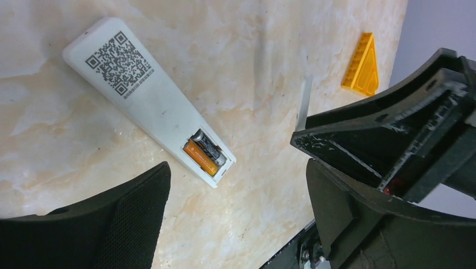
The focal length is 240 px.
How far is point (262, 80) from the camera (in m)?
0.25
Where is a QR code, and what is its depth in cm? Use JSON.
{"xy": [116, 61], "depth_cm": 13.3}
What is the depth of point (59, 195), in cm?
15.0
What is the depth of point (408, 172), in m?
0.16
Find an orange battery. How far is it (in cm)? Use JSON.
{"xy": [192, 149], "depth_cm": 18.8}
